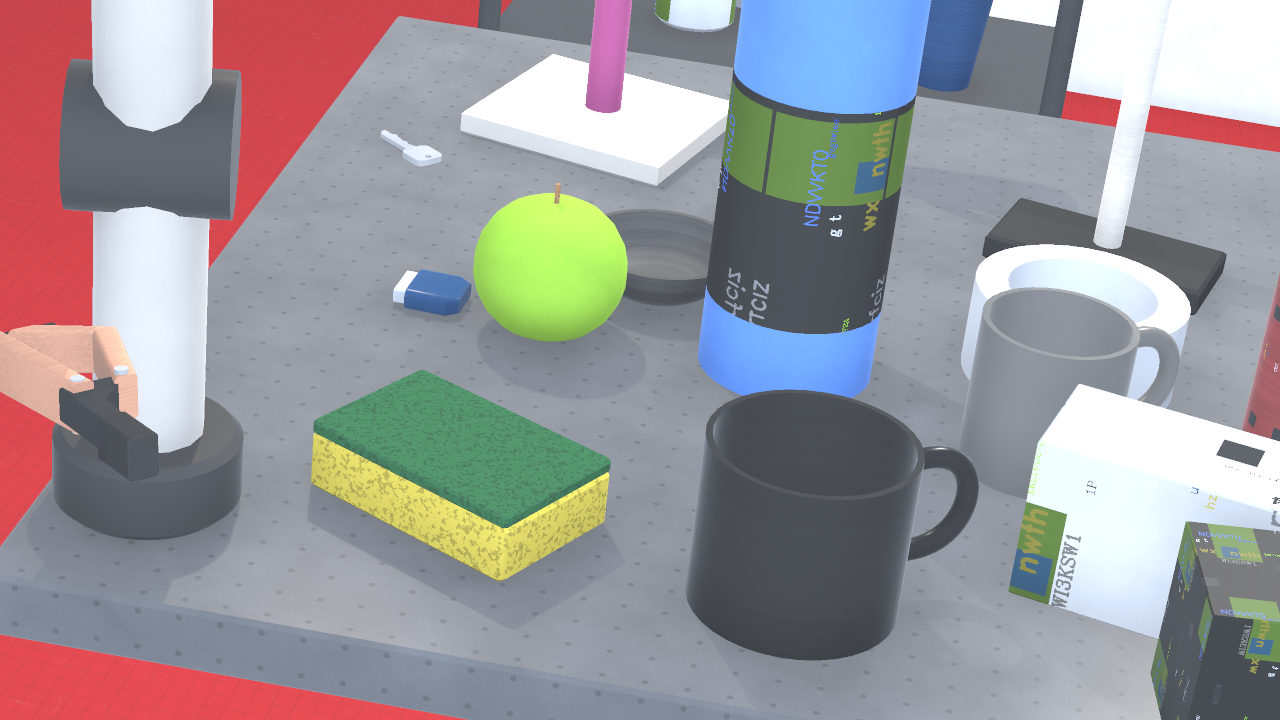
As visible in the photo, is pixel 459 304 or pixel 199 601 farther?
pixel 459 304

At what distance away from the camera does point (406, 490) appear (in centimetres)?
111.2

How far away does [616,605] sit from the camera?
109.0 cm

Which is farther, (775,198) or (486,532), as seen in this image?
(775,198)

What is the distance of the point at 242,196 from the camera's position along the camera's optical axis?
126.36 inches

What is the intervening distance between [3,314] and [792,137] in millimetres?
1844

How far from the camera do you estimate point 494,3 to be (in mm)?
2286

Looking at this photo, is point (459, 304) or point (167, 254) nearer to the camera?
point (167, 254)

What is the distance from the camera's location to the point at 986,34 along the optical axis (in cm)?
243.3

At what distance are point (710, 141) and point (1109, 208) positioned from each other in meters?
0.25

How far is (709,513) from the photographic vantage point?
3.498 feet

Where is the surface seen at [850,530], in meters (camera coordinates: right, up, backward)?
(0.085, -0.069, -1.041)

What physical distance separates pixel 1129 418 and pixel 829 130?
0.20 metres

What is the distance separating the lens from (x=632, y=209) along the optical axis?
1.39m

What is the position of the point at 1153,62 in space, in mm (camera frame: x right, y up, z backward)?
(275, 160, -1382)

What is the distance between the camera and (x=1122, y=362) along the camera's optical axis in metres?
1.18

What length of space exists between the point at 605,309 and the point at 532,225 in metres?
0.06
